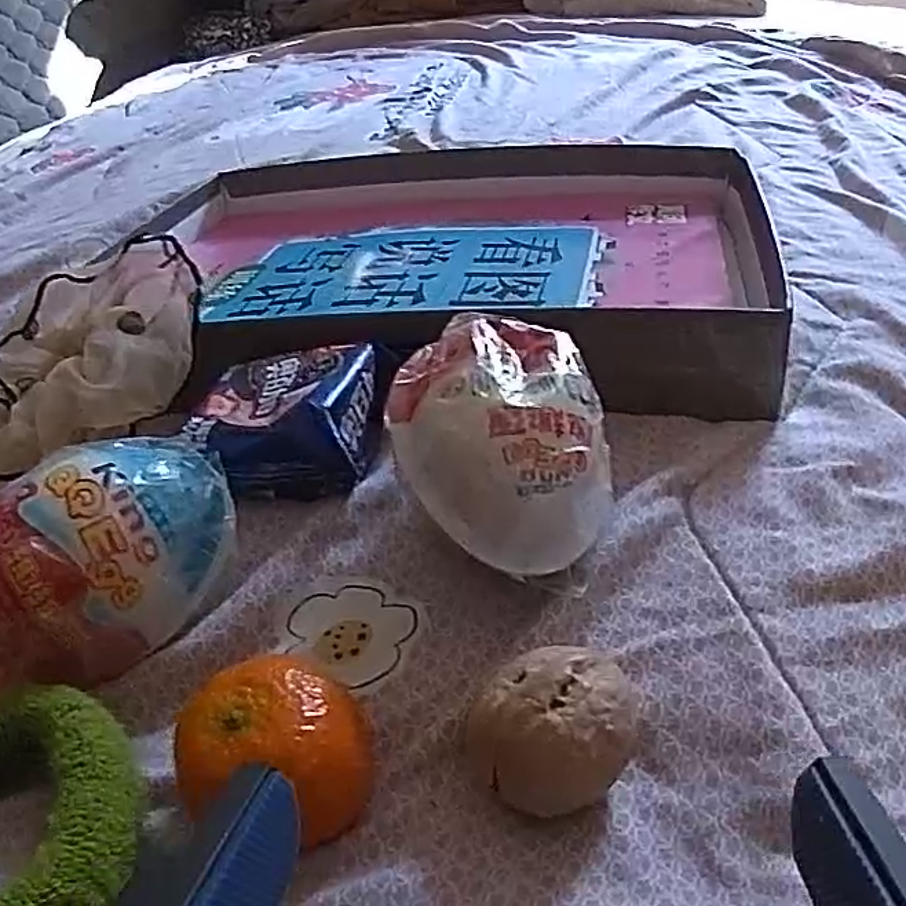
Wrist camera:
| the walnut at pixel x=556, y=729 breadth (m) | 0.034 |
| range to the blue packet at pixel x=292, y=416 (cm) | 21.7 |
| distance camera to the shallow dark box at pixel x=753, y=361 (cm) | 24.9 |
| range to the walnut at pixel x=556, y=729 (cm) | 15.2 |
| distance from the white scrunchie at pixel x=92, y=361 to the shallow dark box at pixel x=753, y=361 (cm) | 19.5 |
